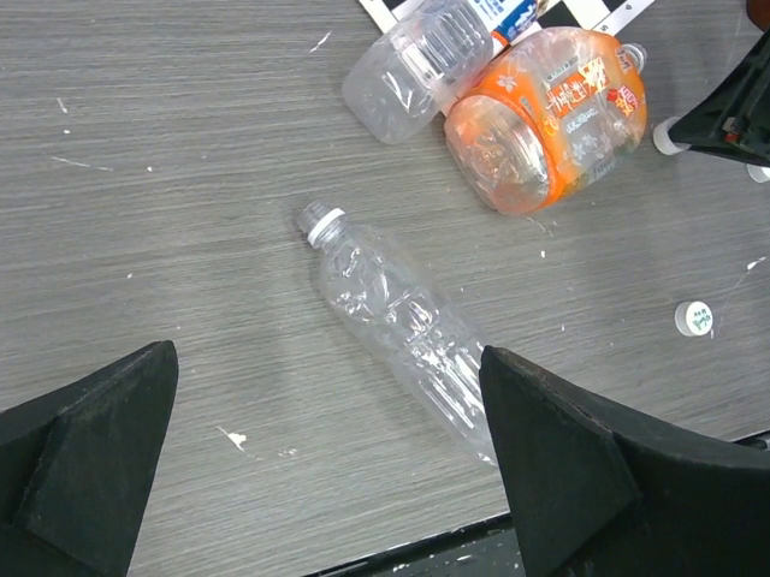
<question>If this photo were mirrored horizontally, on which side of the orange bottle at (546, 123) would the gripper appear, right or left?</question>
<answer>right</answer>
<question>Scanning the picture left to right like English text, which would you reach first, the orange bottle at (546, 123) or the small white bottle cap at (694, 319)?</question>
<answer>the orange bottle</answer>
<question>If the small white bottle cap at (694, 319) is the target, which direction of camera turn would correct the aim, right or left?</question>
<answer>right</answer>
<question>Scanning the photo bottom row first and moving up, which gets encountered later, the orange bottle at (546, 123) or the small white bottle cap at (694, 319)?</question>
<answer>the orange bottle</answer>
